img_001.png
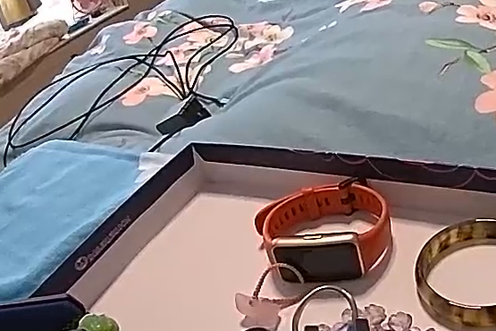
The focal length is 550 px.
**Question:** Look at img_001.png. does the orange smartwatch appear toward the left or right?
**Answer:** right

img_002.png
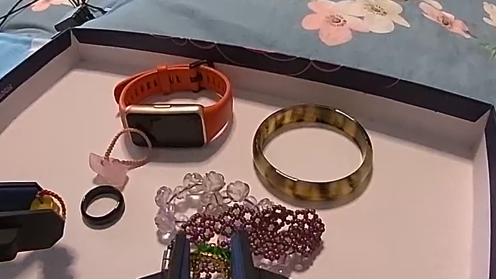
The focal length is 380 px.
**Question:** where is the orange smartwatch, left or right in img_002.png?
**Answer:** left

